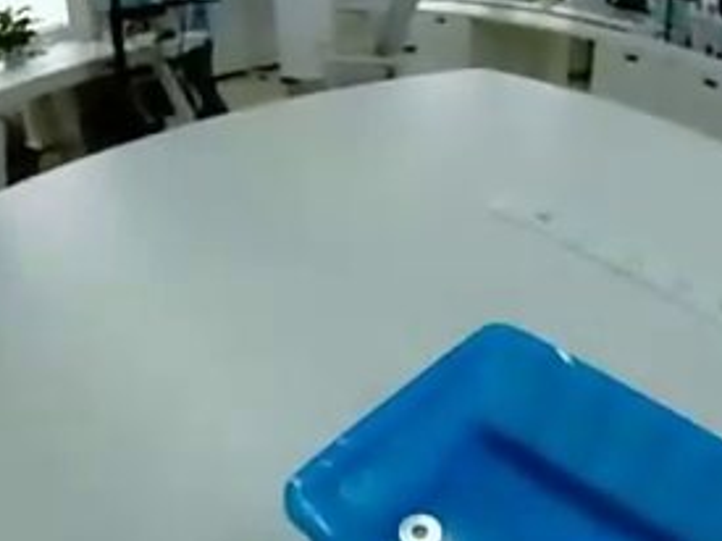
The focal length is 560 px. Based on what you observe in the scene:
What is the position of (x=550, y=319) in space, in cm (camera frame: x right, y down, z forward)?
(11.4, 2.6, 32.0)

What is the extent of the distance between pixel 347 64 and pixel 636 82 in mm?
1285

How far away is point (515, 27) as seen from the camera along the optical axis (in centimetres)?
292.7

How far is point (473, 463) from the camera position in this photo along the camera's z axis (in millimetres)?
219

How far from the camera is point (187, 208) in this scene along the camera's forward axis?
456 mm

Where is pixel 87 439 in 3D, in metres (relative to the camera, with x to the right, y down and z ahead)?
(-0.131, 0.078, 0.233)

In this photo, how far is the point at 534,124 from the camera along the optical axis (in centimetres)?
69.1

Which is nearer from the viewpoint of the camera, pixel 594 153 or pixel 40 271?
pixel 40 271

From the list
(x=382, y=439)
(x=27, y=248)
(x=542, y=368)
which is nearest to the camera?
(x=382, y=439)

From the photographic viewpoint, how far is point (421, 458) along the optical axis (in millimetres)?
204

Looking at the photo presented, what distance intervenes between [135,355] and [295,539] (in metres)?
0.150

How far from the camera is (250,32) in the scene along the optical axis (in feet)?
14.084

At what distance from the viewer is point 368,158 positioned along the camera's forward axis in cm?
55.4

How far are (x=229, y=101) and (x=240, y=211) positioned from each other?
3640 millimetres

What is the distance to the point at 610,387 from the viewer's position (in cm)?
19.2

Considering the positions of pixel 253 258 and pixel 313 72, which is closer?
pixel 253 258

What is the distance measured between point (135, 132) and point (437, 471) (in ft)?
6.605

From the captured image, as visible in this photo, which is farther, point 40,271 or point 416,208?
point 416,208

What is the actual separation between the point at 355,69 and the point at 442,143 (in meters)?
1.647

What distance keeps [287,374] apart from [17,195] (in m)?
0.449

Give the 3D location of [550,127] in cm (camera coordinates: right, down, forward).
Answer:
(24.8, -19.4, 68.9)

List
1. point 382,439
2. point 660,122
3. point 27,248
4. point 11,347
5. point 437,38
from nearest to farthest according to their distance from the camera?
1. point 382,439
2. point 11,347
3. point 27,248
4. point 660,122
5. point 437,38

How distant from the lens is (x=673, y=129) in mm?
762
